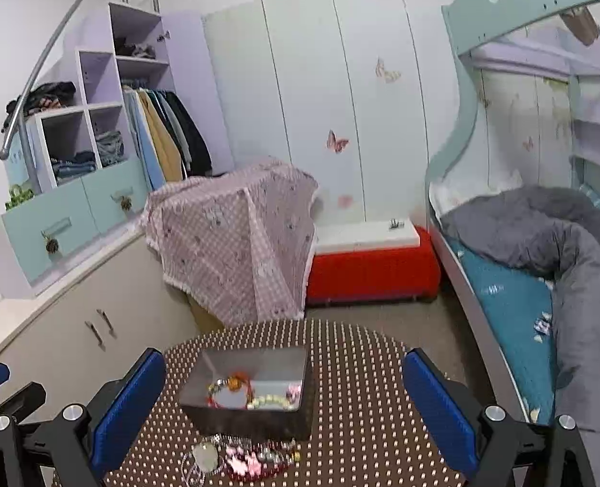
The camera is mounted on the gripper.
What's the distance to point (511, 206) from the camera position? [centimeters] -> 115.9 cm
What's the distance to point (379, 150) from the camera position? [centimeters] -> 157.9 cm
At what distance from the camera does point (460, 320) appear? [centimeters] -> 134.5 cm
Estimate the true distance between point (379, 150) and point (281, 463). [centimeters] -> 159.8 cm
How far away does point (46, 322) sit from the point where this was shot? [centimeters] -> 59.4 cm
